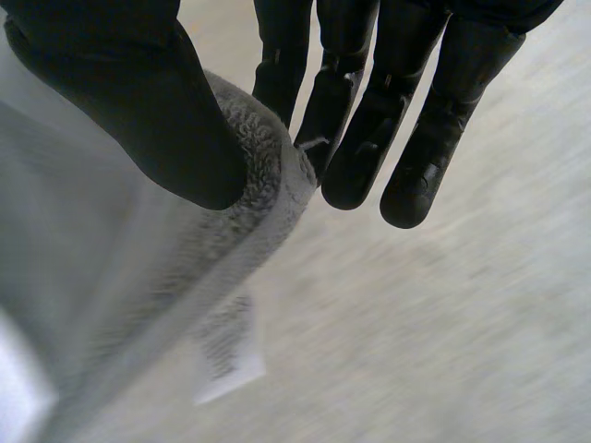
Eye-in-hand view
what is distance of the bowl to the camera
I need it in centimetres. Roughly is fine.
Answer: This image doesn't seem to have a bowl in it.
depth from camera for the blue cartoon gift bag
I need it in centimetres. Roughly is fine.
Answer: I can't answer that: there isn't a blue cartoon gift bag in the photo.
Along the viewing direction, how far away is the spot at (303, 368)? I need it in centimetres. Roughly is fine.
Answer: Somewhere near 51 centimeters.
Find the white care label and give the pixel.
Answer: (227, 355)
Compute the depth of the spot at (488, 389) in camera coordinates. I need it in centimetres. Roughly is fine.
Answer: Close to 49 centimeters.
